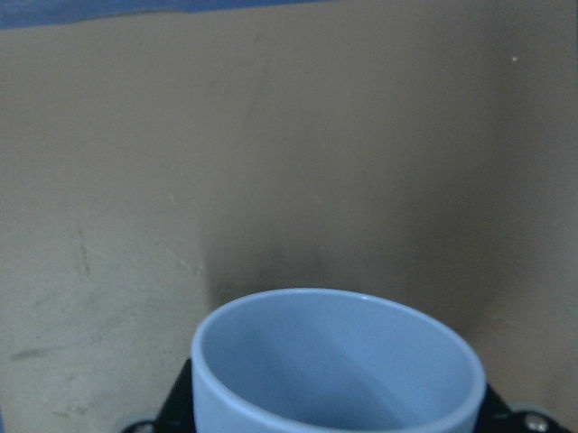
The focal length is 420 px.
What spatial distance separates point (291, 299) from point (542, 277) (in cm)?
10.0

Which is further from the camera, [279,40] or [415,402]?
[279,40]

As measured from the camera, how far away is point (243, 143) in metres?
0.15

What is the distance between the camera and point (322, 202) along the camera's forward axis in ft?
0.51

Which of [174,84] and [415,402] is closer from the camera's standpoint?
[415,402]

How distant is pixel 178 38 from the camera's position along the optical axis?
14.6cm

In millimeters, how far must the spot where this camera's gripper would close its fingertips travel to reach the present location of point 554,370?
94

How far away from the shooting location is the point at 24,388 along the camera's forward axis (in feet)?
0.51

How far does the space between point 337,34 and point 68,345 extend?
15.0 centimetres

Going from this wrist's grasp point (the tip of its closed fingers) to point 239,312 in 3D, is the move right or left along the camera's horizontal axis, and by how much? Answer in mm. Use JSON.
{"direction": "left", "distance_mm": 29}

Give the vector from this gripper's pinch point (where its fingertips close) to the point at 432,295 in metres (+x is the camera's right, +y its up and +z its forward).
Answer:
(0.042, 0.028, 0.001)

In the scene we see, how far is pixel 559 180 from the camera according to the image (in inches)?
6.30

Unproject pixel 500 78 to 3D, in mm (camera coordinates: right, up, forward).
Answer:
(78, 51, 155)

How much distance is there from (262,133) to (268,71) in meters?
0.02

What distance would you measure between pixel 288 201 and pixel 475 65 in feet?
0.28

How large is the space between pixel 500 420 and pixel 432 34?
0.414 feet

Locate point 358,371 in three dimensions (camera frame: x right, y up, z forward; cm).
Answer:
(2.3, -5.3, 14.4)

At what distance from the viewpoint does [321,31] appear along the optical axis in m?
0.15

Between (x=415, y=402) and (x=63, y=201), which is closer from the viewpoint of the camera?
(x=415, y=402)

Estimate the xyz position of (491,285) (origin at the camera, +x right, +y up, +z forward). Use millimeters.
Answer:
(78, -26, 163)

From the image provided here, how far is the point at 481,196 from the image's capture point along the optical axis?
0.16 metres

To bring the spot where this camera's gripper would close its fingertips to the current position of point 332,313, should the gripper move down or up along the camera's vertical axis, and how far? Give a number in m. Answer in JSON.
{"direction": "up", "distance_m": 0.024}

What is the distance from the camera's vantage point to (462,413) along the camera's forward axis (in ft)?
0.34

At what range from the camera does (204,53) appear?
147 mm

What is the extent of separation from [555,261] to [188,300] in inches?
5.61
